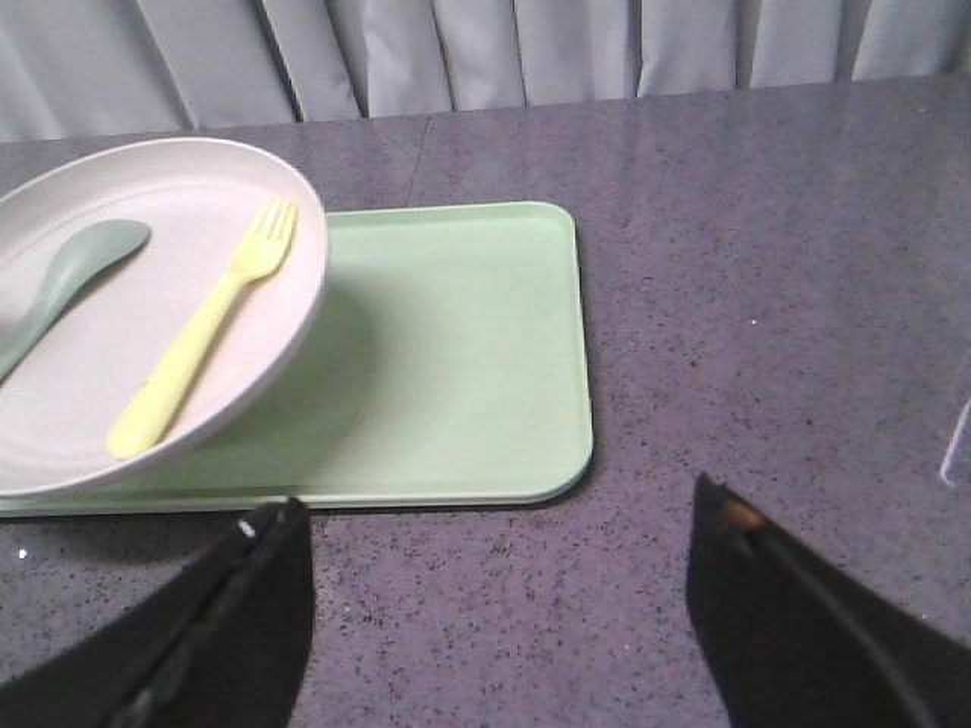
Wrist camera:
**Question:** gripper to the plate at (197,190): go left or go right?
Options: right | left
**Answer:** left

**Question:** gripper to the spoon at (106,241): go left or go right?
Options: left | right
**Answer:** left

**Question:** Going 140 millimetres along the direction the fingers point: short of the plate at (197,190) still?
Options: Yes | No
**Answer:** Yes

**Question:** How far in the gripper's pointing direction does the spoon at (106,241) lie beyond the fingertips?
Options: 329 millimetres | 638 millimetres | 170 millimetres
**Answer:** 329 millimetres

